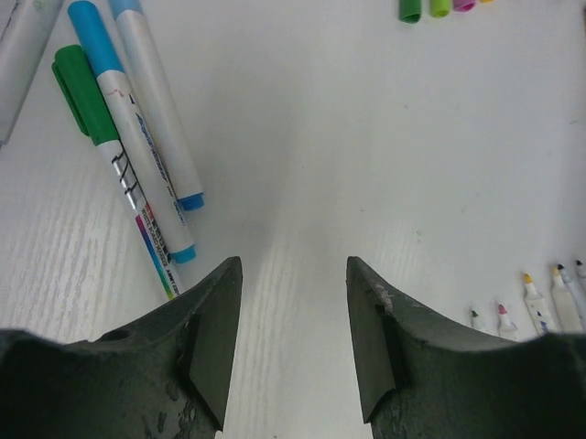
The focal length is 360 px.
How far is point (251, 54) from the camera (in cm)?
18.7
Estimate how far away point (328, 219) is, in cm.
20.8
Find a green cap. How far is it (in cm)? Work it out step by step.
Pixel: (71, 70)
Edge pixels: (63, 49), (103, 143)
Apparent size = √((103 - 63)² + (143 - 49)²) = 102 px
Physical size ≈ 4.1 cm
Distance from the camera = focal length · physical size / apparent size = 360 · 4.1 / 102 = 14.5 cm
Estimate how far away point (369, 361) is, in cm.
10.0
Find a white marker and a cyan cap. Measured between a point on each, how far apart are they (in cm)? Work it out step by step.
White marker: at (147, 72), depth ≈ 16.3 cm
Cyan cap: at (92, 34), depth ≈ 15.2 cm
Offset across the image ≈ 2.3 cm
Depth offset = 16.3 - 15.2 = 1.1 cm
Total distance = √(offset across the image² + depth offset²) = √(2.3² + 1.1²) = 2.5 cm
